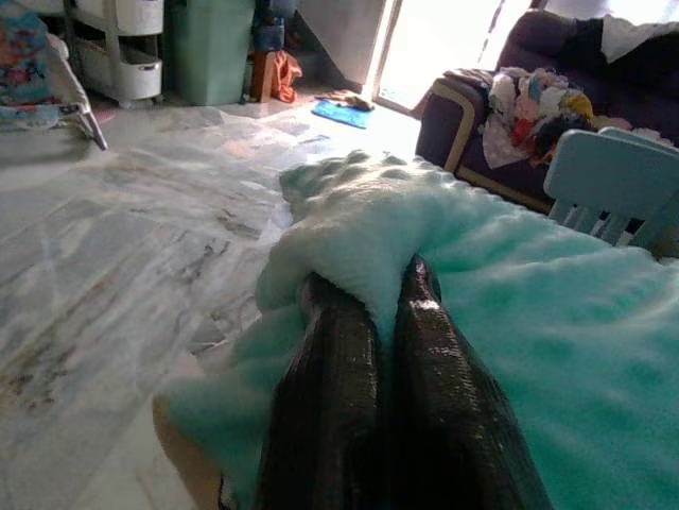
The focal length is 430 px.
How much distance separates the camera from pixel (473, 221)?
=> Roughly 14.0 centimetres from the viewpoint.
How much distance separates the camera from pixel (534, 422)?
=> Roughly 8.5 centimetres from the viewpoint.
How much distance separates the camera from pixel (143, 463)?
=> Roughly 86.1 centimetres from the viewpoint.
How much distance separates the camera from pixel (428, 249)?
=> Roughly 11.7 centimetres from the viewpoint.
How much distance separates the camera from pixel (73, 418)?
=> Roughly 89.9 centimetres from the viewpoint.
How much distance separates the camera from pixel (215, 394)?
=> Roughly 9.0 centimetres from the viewpoint.
